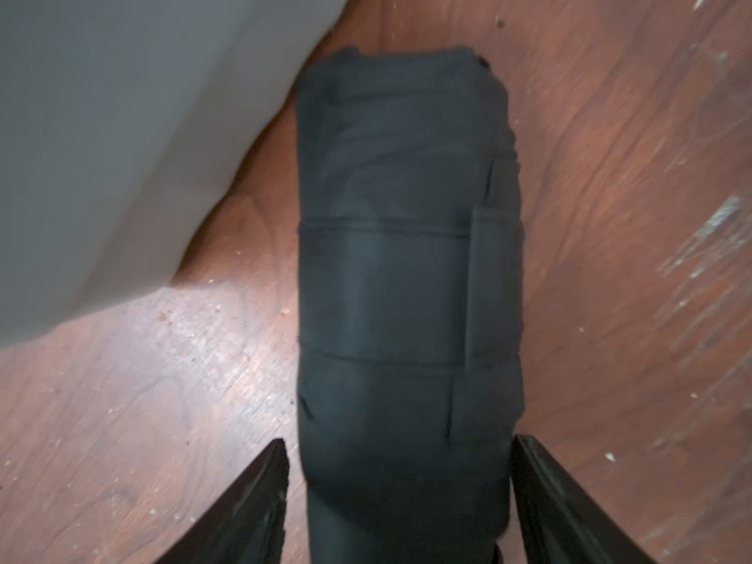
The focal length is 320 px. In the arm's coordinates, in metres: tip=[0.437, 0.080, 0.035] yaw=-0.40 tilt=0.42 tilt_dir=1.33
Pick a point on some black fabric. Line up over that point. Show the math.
Black fabric: at (367, 226)
Spot straight below the gripper: (405, 457)
Offset right in the image: about -0.007 m
Offset up in the image: about 0.063 m
Image right, in the arm's axes = (cos(yaw), sin(yaw)) = (cos(-0.40), sin(-0.40)) = (0.921, -0.389)
Image up, in the arm's axes = (-sin(yaw), cos(yaw)) = (0.389, 0.921)
Move = offset right * image right + offset up * image up = -0.007 * (0.921, -0.389) + 0.063 * (0.389, 0.921) = (0.018, 0.061) m
New position = tip + move = (0.437, 0.080) + (0.018, 0.061) = (0.455, 0.141) m
Length of the move = sqrt(0.018^2 + 0.061^2) = 0.064 m
Lined up before the move (within 0.02 m)? 0.064 >= 0.02, so no
